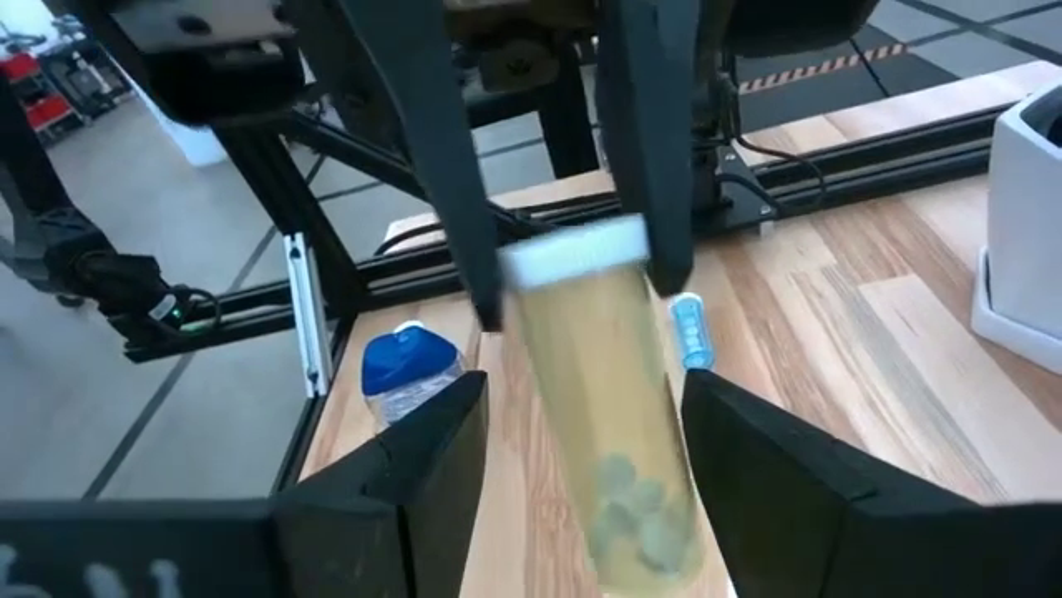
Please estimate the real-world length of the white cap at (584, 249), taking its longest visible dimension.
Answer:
1.0 inches
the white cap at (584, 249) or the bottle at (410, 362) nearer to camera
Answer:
The white cap
